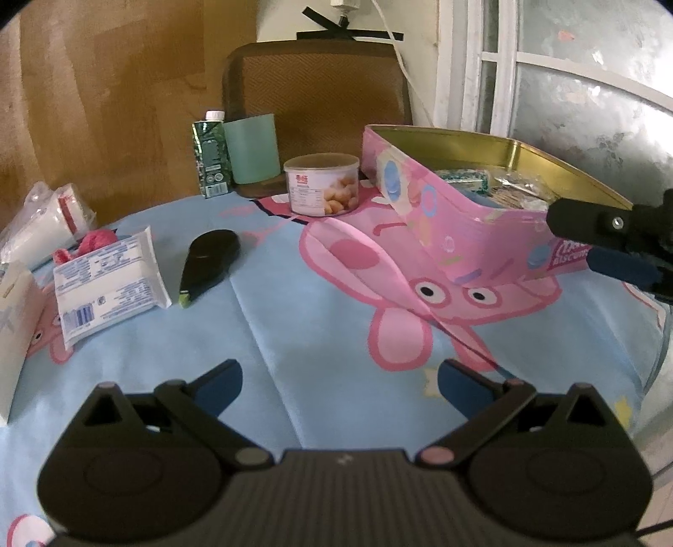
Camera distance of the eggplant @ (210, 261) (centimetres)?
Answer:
24.1 cm
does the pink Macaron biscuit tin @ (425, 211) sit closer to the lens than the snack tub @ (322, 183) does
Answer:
yep
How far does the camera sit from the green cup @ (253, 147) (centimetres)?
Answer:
41.3 cm
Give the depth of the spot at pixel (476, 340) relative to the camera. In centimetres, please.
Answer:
19.4 cm
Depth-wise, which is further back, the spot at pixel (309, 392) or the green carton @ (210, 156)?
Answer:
the green carton @ (210, 156)
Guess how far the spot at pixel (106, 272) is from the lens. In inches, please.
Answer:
7.8 in
